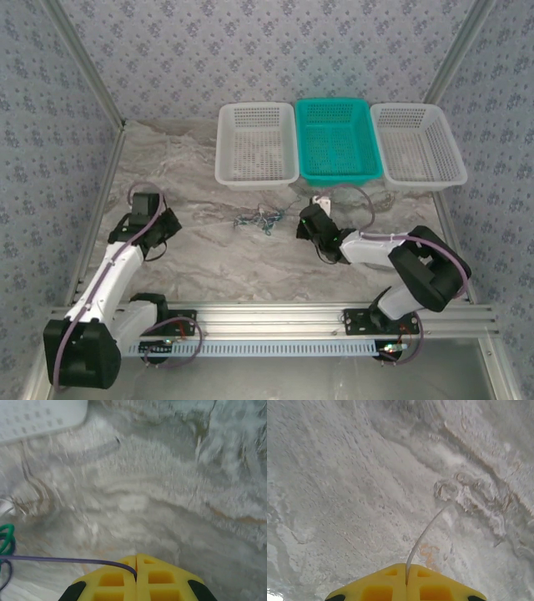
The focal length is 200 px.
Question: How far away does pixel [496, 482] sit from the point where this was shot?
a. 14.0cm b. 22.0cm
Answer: b

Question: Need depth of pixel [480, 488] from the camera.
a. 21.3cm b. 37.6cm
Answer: a

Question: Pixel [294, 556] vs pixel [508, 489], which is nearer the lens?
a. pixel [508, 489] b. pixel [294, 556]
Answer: b

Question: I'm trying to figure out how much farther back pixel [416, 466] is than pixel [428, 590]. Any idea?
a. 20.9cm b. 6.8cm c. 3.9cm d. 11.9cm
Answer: d

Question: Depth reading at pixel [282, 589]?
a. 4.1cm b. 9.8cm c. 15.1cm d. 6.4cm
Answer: c

